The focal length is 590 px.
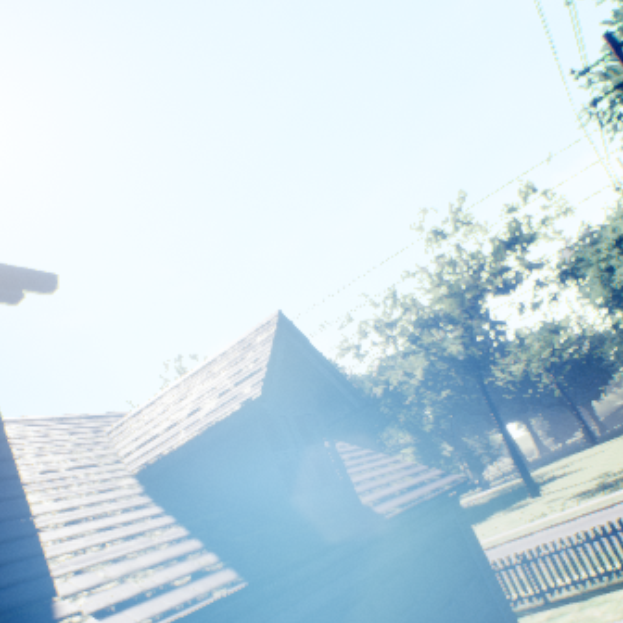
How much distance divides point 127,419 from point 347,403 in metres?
4.14

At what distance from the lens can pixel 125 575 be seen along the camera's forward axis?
17.3 feet

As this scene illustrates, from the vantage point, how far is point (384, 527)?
27.1 feet

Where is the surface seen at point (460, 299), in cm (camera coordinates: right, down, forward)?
(994, -38, 4189)

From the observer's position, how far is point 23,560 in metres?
4.18

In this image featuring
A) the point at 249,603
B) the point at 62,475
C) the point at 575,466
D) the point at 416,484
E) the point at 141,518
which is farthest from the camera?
the point at 575,466

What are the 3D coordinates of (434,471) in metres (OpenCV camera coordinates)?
(2.72, 3.67, 13.09)

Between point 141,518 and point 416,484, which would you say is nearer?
point 141,518

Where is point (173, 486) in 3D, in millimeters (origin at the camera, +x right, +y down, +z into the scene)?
(-2069, 2643, 8391)

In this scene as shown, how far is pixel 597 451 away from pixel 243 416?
221 feet

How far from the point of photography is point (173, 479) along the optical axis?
8.77 m

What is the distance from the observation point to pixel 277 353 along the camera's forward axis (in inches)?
339

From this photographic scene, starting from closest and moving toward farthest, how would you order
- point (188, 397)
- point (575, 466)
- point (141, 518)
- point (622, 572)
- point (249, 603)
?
point (249, 603), point (141, 518), point (188, 397), point (622, 572), point (575, 466)

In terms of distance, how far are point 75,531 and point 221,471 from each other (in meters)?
2.61

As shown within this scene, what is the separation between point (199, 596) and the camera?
5174mm

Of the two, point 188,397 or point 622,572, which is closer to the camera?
point 188,397

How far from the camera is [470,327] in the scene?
43.3 m

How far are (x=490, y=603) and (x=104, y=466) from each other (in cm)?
789

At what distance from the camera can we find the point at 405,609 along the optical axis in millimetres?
8468

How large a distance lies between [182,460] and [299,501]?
1760mm

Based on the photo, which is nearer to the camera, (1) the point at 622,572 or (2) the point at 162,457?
(2) the point at 162,457

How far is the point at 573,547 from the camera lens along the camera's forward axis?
1407cm

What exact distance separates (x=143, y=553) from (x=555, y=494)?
38.8 m
